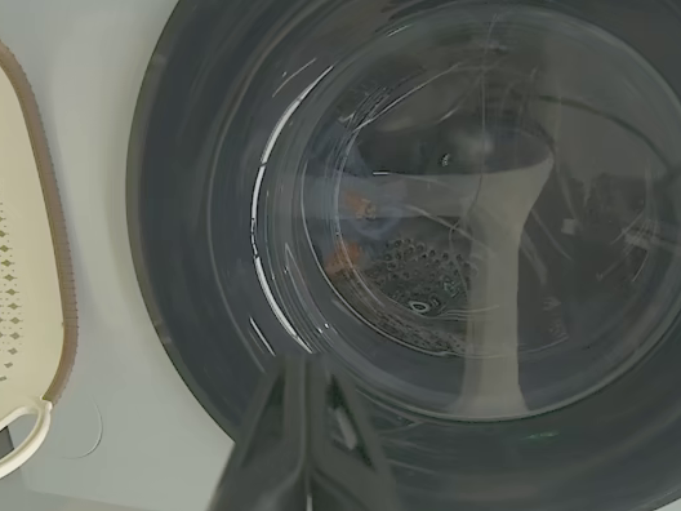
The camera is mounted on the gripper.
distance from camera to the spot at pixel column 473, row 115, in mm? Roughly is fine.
410

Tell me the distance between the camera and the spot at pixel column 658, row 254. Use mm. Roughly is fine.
406

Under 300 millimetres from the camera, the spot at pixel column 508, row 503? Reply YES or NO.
NO

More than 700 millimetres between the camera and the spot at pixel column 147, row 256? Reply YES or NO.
NO

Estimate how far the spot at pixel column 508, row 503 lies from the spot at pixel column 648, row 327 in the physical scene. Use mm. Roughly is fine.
149

